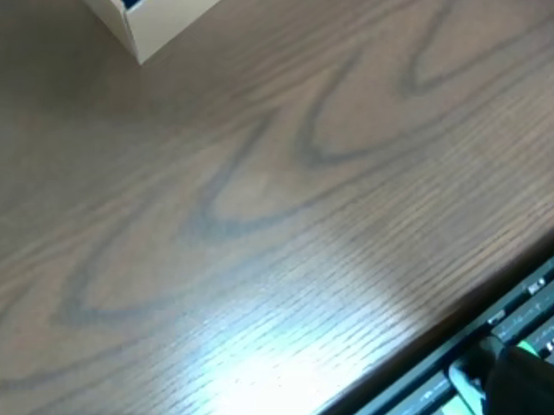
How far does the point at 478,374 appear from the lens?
0.39 m

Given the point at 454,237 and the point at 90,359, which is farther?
the point at 454,237

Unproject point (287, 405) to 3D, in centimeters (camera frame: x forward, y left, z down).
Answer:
(39.6, -0.7, 14.2)

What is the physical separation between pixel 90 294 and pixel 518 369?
0.34m

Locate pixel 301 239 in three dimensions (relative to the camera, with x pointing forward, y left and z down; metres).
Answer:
(0.405, -0.017, 0.023)

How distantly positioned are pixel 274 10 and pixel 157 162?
0.15 meters

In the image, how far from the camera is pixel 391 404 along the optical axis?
389mm

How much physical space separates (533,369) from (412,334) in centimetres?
33.8

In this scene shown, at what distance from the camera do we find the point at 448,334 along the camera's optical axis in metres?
0.42

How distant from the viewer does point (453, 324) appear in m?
0.42

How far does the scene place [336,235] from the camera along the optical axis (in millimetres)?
409

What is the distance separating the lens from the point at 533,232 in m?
0.43

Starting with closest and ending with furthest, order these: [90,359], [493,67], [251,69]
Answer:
[90,359], [251,69], [493,67]

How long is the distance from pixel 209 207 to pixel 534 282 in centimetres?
24.2

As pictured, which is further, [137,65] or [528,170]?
[528,170]

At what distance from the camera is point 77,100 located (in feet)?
1.28

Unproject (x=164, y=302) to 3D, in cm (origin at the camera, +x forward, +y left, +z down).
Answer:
(38.9, 8.2, 6.8)

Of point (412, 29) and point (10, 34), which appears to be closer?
point (10, 34)

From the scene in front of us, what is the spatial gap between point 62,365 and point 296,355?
16.7cm

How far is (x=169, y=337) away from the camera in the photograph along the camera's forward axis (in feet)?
1.27

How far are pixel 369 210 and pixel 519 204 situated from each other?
11.8 cm

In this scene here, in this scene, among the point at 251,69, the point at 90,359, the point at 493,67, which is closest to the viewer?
the point at 90,359

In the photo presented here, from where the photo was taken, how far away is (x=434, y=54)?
0.43 m
